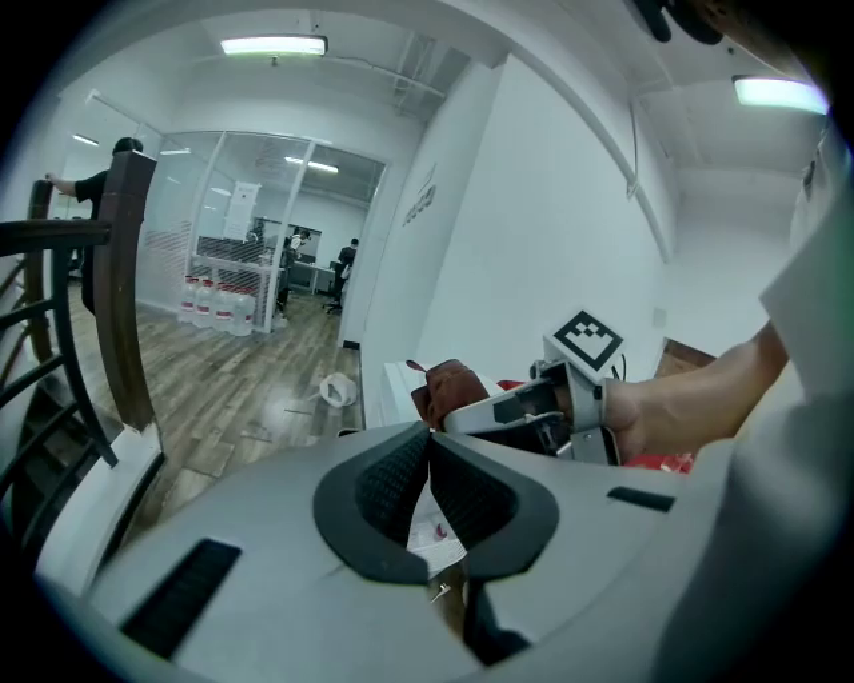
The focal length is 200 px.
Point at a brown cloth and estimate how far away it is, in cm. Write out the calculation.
Position in the image: (451, 387)
Endpoints: (419, 411), (473, 372)
Size in the image = sqrt((473 - 419)^2 + (411 - 372)^2) = 67 px
Real size ≈ 7.4 cm
Depth = focal length * real size / size in the image = 200 * 7.4 / 67 = 22.1 cm
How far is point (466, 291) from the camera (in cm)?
62.2
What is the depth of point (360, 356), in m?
2.196
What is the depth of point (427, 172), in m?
1.042
